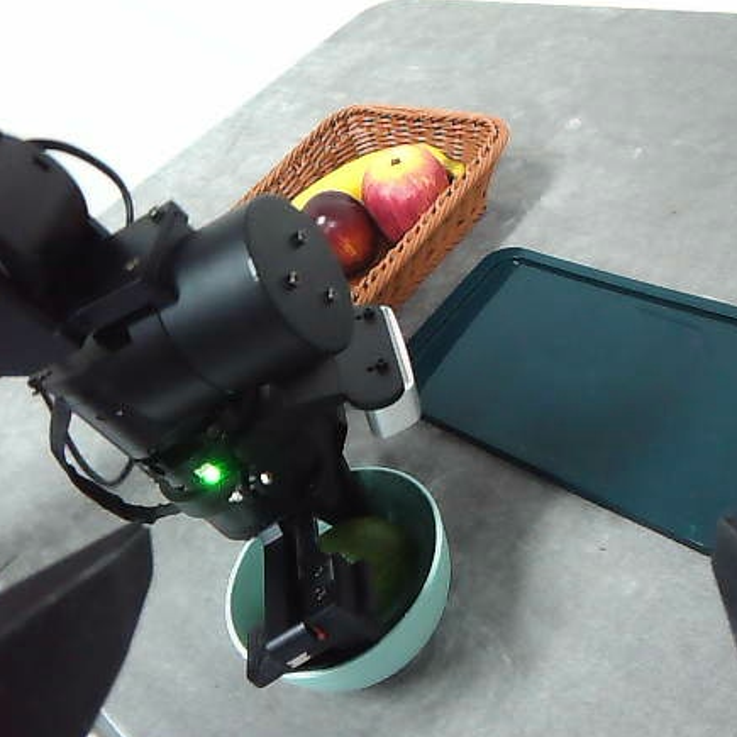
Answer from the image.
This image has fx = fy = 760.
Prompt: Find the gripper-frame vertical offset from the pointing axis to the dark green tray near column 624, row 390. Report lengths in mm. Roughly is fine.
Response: down 119

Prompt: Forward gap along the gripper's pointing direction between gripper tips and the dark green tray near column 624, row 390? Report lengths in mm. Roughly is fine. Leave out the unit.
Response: 334

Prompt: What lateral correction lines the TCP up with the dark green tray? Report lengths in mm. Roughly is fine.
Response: right 120

